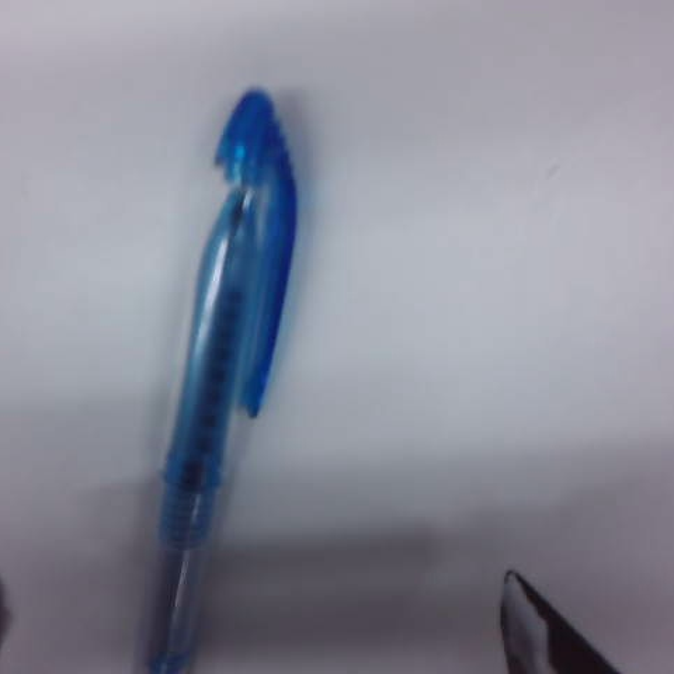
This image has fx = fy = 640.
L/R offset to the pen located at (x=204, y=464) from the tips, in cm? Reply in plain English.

The side-to-side move that centers the gripper on the pen located at (x=204, y=464) is 1.2 cm to the left.

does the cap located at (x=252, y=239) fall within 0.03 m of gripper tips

no

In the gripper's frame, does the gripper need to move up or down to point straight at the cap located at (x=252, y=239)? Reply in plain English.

In the tool frame, pointing straight at the cap located at (x=252, y=239) requires the gripper to move up.

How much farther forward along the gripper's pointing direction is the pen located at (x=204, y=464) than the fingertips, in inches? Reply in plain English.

The approach-axis offset between the TCP and the pen located at (x=204, y=464) is 1.1 in.

